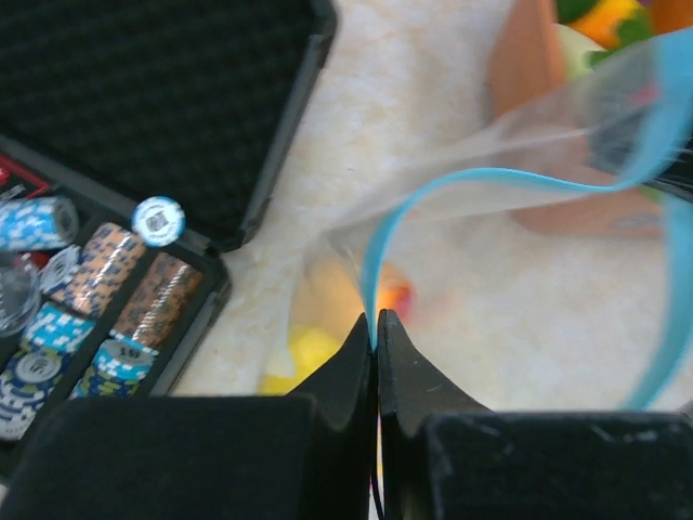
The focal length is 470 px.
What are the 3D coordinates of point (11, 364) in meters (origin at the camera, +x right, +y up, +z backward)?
(-0.244, -0.076, -0.356)

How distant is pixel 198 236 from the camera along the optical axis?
391 millimetres

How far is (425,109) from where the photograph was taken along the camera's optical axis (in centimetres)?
50.6

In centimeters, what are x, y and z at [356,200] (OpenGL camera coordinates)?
(1.1, 5.9, -47.1)

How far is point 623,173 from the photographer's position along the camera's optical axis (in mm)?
154

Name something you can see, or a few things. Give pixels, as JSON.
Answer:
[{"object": "thin teal zipper", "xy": [502, 177]}]

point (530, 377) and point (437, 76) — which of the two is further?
point (437, 76)

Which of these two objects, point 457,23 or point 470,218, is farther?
point 457,23

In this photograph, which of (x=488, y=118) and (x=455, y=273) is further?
(x=488, y=118)

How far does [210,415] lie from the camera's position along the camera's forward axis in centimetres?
3.4

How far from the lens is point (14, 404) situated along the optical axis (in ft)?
1.148

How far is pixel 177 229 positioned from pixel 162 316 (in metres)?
0.072

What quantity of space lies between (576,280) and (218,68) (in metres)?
0.390

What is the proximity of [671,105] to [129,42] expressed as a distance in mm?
376

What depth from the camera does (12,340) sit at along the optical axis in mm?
356

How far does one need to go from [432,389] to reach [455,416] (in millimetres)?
54

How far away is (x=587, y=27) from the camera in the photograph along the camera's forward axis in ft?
1.424

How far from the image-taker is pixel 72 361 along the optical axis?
14.19 inches
